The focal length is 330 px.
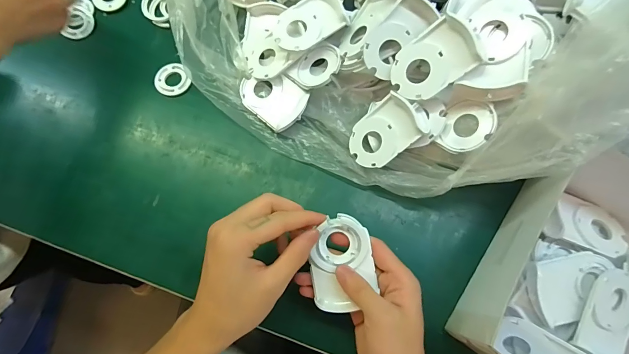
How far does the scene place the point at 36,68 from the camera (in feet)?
1.417

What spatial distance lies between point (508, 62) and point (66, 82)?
19.77 inches

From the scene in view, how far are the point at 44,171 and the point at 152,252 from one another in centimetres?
16.2

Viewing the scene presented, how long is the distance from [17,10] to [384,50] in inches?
13.85

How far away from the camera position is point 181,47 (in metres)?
0.392

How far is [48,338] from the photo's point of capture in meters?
1.104

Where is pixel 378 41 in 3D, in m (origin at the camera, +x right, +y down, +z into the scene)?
(0.063, -0.135, 0.332)

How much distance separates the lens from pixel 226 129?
0.395 meters

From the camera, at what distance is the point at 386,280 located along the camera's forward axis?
0.293 metres

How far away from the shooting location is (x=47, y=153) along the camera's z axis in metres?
0.387

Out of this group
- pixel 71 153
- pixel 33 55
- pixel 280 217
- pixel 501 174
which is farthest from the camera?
pixel 33 55

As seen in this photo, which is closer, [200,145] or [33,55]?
[200,145]

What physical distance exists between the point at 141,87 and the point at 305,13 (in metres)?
0.222

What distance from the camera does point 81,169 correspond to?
1.260ft

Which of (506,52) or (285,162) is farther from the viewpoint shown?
(285,162)

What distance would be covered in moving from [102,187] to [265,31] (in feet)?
0.865

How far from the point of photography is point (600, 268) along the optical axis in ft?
0.991

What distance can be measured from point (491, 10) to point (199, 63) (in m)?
0.316

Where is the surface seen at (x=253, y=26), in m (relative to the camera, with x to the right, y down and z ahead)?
(-0.076, -0.188, 0.417)

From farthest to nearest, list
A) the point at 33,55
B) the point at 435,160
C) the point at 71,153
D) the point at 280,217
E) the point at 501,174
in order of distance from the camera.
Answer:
the point at 33,55
the point at 71,153
the point at 435,160
the point at 501,174
the point at 280,217

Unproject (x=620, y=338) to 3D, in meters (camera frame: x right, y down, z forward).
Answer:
(0.275, 0.145, 0.300)

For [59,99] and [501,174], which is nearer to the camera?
[501,174]

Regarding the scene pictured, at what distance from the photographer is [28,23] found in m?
0.324
